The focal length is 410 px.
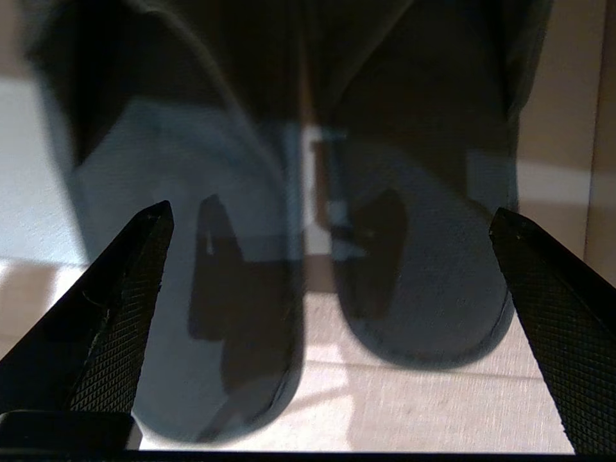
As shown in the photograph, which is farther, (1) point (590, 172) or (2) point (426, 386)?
(2) point (426, 386)

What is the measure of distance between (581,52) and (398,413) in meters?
0.222

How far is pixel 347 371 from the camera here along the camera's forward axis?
25.5cm

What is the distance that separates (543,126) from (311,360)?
176mm

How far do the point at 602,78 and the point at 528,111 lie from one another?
0.047 meters

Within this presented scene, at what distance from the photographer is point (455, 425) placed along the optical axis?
0.268 metres

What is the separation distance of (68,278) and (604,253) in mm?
271

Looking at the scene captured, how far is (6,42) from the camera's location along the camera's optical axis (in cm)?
15.2

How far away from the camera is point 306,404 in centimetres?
25.0

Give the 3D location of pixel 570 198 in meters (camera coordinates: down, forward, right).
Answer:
(-0.015, 0.196, 0.124)

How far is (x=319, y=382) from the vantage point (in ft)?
0.825

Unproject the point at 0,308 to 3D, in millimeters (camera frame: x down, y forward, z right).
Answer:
(42, 220, -166)

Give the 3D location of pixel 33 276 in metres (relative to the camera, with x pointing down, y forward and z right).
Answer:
(0.025, 0.223, -0.150)

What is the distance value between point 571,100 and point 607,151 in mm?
29

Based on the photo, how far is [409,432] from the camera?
26.2 centimetres

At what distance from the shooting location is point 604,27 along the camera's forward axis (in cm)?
20.0

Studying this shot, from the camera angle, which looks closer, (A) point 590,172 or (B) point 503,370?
(A) point 590,172

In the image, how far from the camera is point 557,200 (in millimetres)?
195

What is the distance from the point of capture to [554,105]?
7.64 inches

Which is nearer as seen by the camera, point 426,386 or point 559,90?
point 559,90
